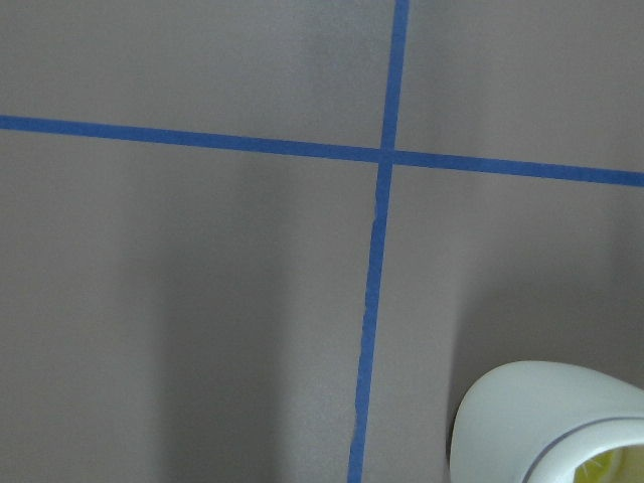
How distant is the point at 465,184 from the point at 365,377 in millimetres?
155

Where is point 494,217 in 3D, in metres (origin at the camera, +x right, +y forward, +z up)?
(0.121, 0.330, 0.016)

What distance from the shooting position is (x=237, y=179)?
333mm

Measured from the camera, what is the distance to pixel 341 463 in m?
0.335

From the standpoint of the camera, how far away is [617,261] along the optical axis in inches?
12.94

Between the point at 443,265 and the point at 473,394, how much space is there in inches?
3.52

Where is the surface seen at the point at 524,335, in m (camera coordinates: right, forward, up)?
(0.143, 0.330, -0.068)

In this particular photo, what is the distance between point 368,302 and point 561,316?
13.7 cm

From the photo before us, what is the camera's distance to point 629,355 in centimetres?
32.9

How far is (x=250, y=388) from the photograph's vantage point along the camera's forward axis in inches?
13.21

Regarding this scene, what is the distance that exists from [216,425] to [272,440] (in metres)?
0.041

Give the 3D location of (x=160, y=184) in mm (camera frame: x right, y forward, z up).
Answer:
(-117, 334, 40)

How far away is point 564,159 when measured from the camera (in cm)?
32.8

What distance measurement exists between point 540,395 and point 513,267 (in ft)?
0.346

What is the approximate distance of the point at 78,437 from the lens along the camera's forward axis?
0.338 metres

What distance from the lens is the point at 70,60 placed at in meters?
0.334

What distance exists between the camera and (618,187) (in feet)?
1.075

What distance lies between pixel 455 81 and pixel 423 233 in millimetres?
110
